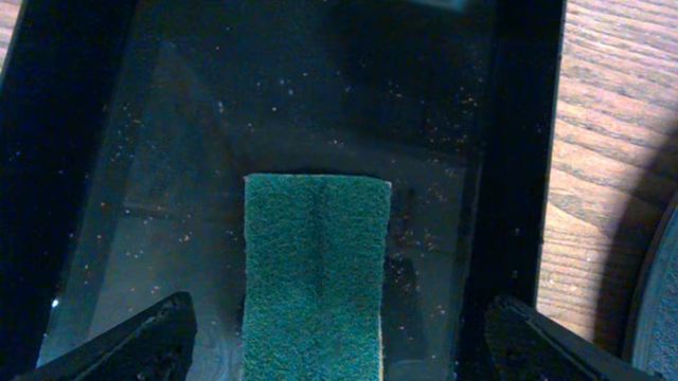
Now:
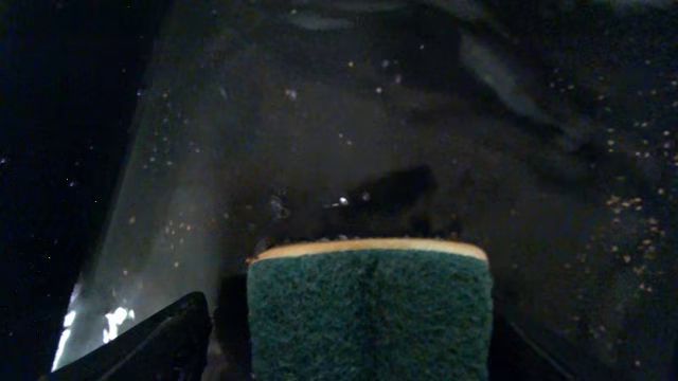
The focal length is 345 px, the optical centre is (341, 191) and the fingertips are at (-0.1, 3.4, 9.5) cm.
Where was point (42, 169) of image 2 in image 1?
[43, 162]
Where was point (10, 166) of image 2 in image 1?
[25, 159]
